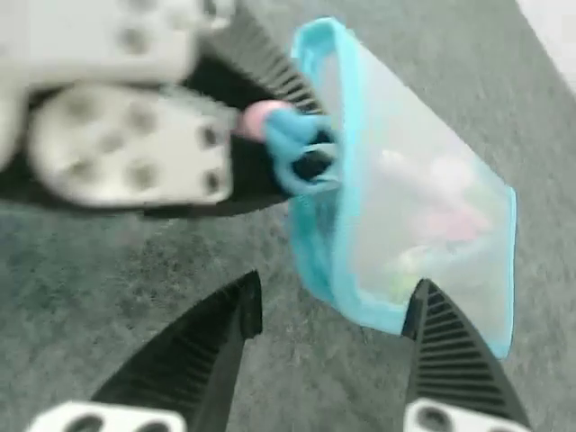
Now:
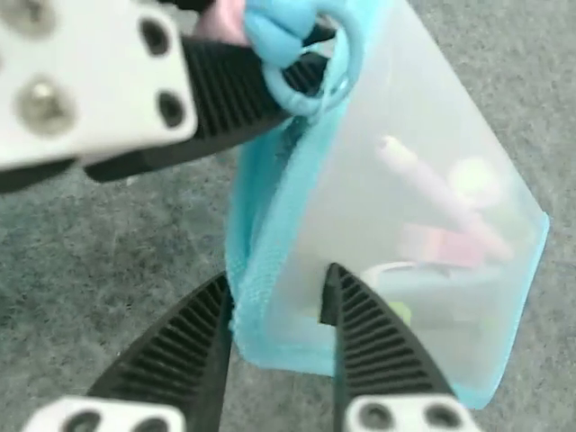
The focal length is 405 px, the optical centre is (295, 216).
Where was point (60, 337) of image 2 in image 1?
[93, 323]
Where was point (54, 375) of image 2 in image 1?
[85, 356]
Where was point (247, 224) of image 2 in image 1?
moved
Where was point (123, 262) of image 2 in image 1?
[150, 261]
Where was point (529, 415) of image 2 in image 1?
hidden
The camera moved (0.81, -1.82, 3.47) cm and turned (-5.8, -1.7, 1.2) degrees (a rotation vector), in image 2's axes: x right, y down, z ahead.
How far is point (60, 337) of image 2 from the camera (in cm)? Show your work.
Same point in image 1: (93, 323)
Lens distortion: small
Corrected for the turn = (93, 323) rotated by (5.8, 1.7, -1.2) degrees = (114, 283)
Disparity in x = 114 - 60 = 54 px
Pixels from centre = 114 - 295 = -181 px
Depth = (focal length · move right - pixels from centre · move ahead) / disparity = (405 · 0.81 - (-181) · 3.47) / 54 = (328.05 - (-628.07)) / 54 = 956.12 / 54 = 17.7 cm
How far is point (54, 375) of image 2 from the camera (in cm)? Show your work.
Same point in image 1: (85, 356)
Lens distortion: small
Corrected for the turn = (85, 356) rotated by (5.8, 1.7, -1.2) degrees = (108, 314)
Disparity in y = 314 - 375 = -61 px
Pixels from centre = 314 - 216 = 98 px
Depth = (focal length · move down - pixels from centre · move ahead) / disparity = (405 · (-1.82) - 98 · 3.47) / (-61) = (-737.1 - 340.06) / (-61) = -1077.16 / (-61) = 17.7 cm
